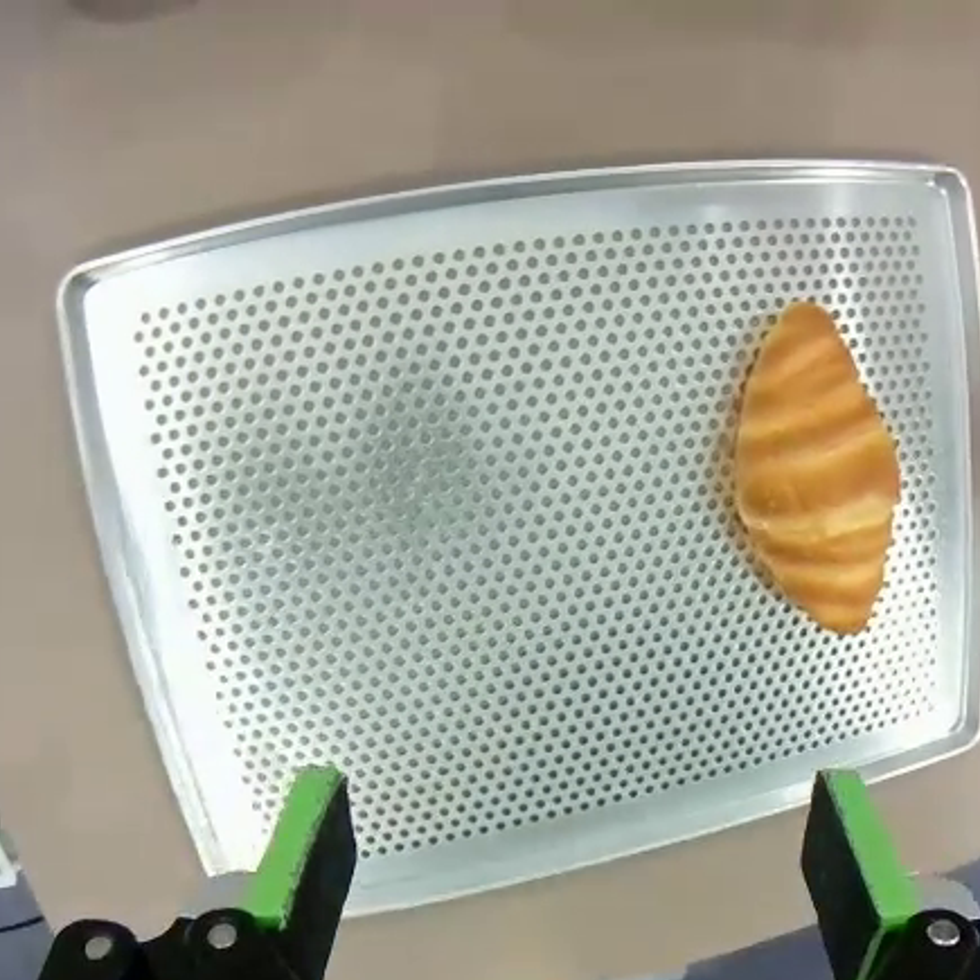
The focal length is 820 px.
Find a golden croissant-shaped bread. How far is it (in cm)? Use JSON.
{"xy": [818, 485], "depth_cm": 31.5}
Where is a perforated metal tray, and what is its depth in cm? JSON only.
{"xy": [404, 438], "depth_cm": 32.3}
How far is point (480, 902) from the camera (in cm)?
38.1
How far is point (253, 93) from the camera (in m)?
0.274
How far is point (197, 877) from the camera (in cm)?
34.6
